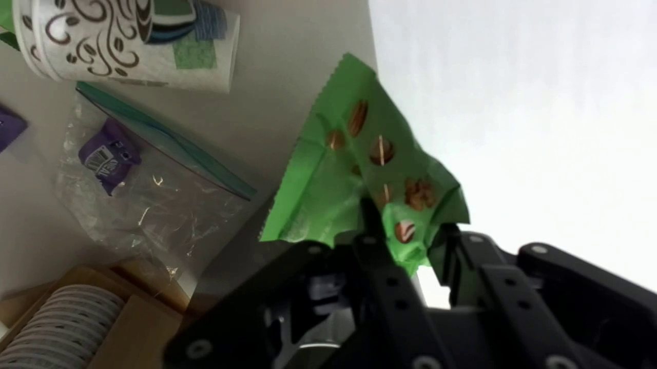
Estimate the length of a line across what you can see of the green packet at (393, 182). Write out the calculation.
Physical size ≈ 7.8 cm
Endpoints: (296, 144), (468, 211)
Size in the image = √((468 - 296)² + (211 - 144)²) = 185 px
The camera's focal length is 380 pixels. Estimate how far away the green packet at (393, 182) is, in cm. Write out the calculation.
Depth = focal length · physical size / size in the image = 380 · 7.8 / 185 = 16.0 cm
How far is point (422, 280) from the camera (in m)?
0.446
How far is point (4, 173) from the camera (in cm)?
36.7
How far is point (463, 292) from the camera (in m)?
0.119
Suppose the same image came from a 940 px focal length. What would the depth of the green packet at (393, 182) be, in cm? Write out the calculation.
Depth = focal length · physical size / size in the image = 940 · 7.8 / 185 = 39.6 cm
